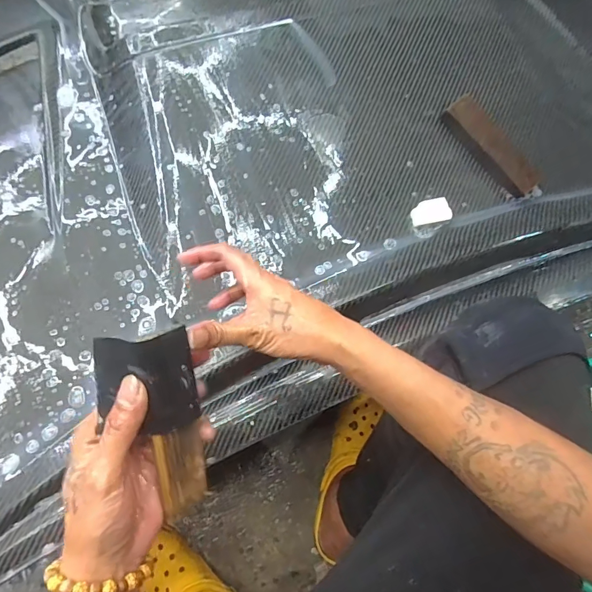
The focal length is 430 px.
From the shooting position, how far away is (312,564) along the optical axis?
68.1cm

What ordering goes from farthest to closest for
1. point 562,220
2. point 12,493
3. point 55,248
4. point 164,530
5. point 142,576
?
1. point 164,530
2. point 562,220
3. point 55,248
4. point 12,493
5. point 142,576

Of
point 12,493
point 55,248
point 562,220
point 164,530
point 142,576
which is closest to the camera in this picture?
point 142,576

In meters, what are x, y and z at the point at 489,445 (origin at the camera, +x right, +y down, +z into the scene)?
(0.137, 0.106, 0.302)

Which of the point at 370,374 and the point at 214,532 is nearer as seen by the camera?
the point at 370,374

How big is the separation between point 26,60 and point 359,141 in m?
0.491

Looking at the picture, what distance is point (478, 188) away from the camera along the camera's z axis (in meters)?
0.567

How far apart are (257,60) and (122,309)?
0.358 m

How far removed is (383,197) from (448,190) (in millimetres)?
91

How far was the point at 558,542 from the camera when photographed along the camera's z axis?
0.288 meters

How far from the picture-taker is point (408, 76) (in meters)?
0.579

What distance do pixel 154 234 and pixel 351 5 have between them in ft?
1.383

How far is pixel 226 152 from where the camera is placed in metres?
0.522

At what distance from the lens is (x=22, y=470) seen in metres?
0.424

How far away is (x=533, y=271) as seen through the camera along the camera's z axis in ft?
1.845

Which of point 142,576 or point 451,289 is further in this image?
point 451,289

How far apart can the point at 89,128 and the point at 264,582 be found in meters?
0.714

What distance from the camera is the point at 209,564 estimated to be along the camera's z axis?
0.675 metres

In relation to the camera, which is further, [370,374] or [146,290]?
[146,290]

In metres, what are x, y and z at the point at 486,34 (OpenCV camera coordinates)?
(0.276, -0.378, 0.615)

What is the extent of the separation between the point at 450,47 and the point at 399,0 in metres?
0.101

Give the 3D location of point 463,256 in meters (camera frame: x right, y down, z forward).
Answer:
(0.207, -0.049, 0.524)

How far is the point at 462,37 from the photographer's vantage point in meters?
0.608
